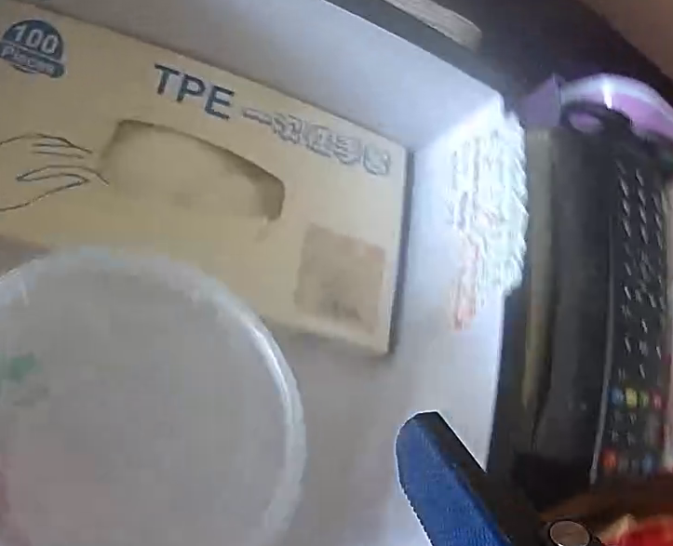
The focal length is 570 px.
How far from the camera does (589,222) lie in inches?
10.83

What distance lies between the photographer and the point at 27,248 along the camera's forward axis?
0.232 m

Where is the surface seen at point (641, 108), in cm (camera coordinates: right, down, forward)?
(21.5, -10.5, 34.2)

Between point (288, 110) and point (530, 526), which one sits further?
point (288, 110)

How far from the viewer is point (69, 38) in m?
0.258

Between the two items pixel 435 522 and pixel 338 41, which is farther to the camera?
pixel 338 41

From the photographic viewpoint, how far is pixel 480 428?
9.14 inches

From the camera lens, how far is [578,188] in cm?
28.1

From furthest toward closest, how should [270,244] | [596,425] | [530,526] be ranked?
[270,244], [596,425], [530,526]

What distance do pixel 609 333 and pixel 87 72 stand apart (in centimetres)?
29.2

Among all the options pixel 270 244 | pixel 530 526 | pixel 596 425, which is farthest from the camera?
pixel 270 244

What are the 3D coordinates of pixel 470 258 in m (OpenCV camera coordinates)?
(0.066, -0.007, 0.278)

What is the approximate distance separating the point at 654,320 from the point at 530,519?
9.07 inches

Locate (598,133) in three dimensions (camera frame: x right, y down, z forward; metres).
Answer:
(0.153, -0.075, 0.297)

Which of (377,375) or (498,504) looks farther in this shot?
(377,375)

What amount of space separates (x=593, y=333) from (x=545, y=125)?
0.108m

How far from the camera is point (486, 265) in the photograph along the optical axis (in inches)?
10.42

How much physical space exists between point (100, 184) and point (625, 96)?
1.109ft

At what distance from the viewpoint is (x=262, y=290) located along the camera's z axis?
0.918 ft

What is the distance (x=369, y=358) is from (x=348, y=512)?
8.6cm

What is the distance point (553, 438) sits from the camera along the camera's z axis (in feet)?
0.796

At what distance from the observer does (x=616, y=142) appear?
292 millimetres

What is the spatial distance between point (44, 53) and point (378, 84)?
0.177m
